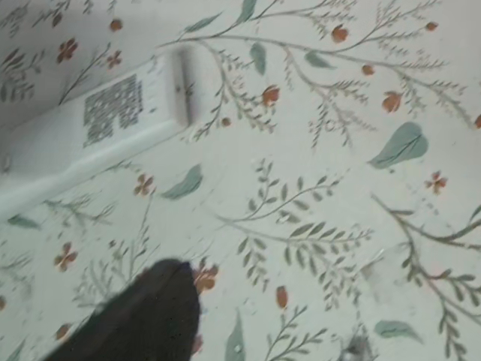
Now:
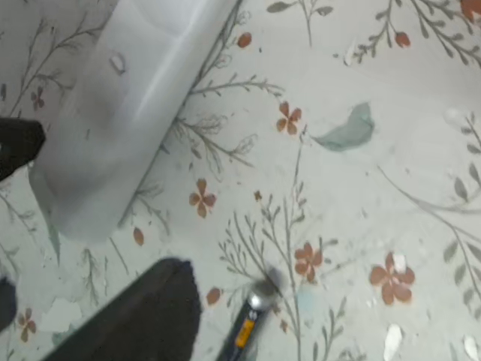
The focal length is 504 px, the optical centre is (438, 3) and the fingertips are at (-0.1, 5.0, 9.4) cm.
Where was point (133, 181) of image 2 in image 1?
[3, 261]
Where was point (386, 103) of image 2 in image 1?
[211, 162]
